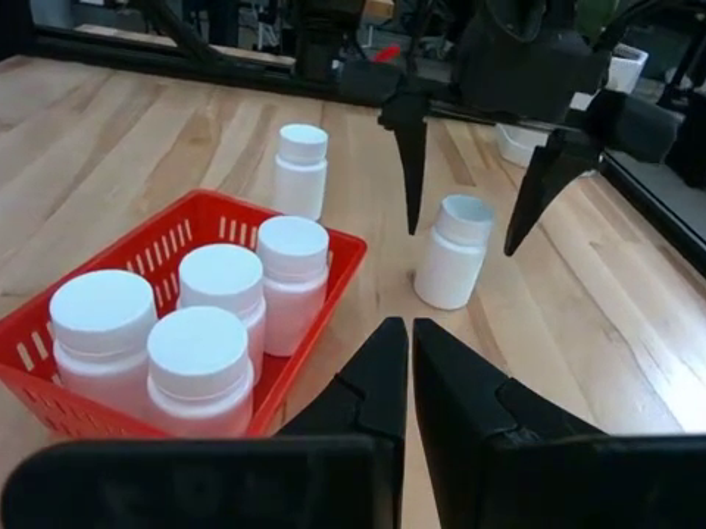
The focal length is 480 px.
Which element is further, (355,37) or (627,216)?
(355,37)

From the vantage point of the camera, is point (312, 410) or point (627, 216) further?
point (627, 216)

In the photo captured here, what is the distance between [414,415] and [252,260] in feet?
0.385

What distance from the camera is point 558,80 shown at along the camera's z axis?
0.221m

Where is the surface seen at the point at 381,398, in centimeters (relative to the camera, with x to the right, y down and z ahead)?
(0.4, 1.9, 6.8)

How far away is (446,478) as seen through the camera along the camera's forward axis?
0.259 ft

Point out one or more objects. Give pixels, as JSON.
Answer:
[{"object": "basket", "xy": [165, 318]}]

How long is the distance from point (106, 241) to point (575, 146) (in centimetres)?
30.8

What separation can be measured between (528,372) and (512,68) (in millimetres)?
178

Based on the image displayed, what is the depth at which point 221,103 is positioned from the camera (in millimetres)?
574

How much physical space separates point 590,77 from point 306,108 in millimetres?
439

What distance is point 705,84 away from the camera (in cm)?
324.2

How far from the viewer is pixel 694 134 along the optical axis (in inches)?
115.50

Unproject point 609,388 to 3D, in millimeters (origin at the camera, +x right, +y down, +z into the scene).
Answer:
(160, 77, 290)

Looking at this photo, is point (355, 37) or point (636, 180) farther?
point (355, 37)

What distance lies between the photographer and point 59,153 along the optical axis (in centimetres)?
42.1

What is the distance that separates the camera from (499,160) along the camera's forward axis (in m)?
0.561

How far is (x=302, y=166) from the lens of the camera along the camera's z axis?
14.08 inches
